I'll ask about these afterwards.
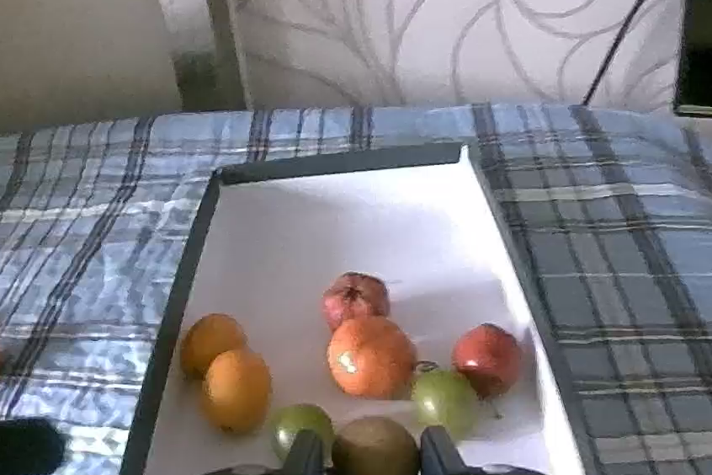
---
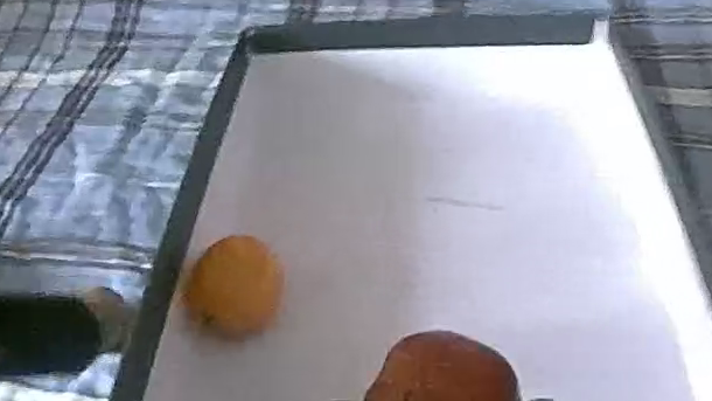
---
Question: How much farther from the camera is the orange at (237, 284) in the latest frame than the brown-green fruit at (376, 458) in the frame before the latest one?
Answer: 15 cm

